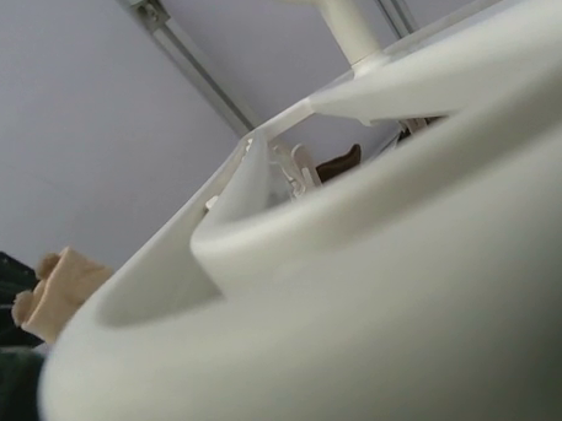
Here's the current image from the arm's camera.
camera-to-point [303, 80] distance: 786 mm
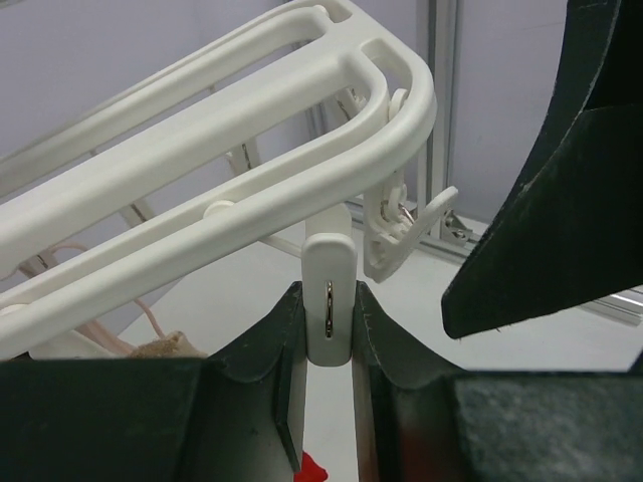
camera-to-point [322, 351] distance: 120 mm
